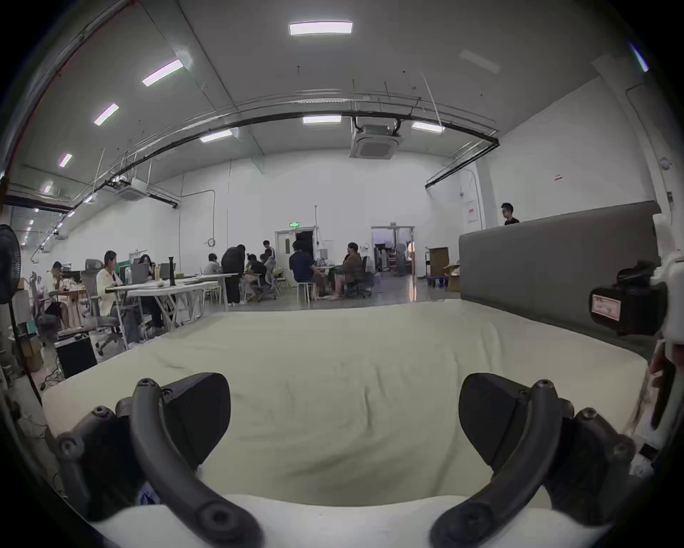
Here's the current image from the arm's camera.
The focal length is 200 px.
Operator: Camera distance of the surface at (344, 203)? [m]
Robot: 7.13 metres.
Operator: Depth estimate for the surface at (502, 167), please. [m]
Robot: 5.33 metres.
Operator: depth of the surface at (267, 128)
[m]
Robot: 5.19 metres.
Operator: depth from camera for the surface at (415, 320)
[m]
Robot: 1.03 metres.
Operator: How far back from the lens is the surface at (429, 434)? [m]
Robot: 0.28 metres.
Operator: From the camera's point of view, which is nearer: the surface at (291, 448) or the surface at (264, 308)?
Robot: The surface at (291, 448).
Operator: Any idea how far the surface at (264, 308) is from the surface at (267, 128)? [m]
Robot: 5.65 metres.
